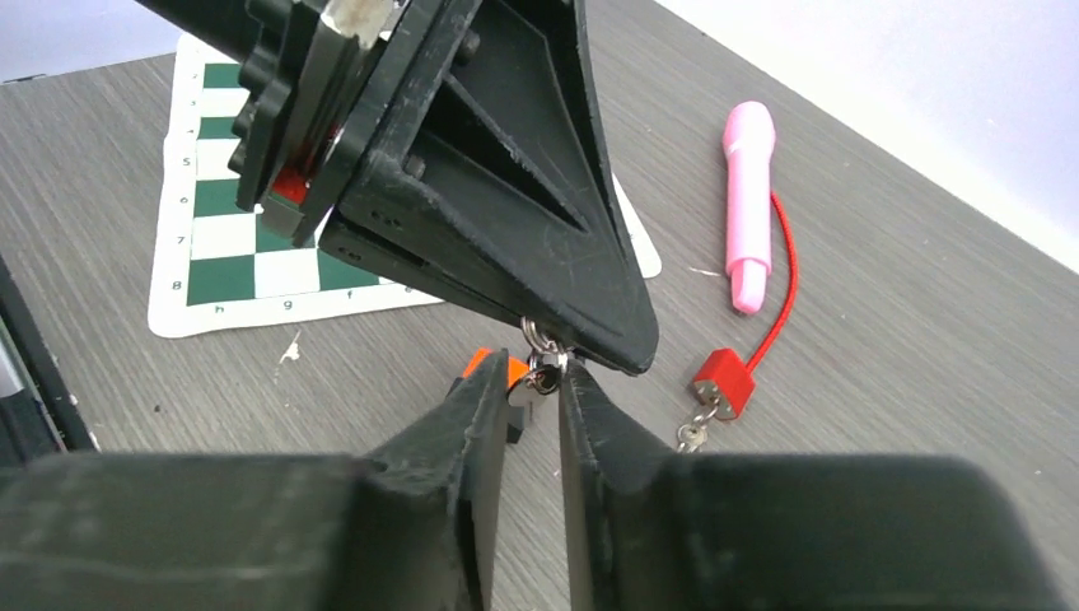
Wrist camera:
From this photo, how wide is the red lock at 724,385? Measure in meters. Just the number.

0.036

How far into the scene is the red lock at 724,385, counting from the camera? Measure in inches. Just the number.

13.0

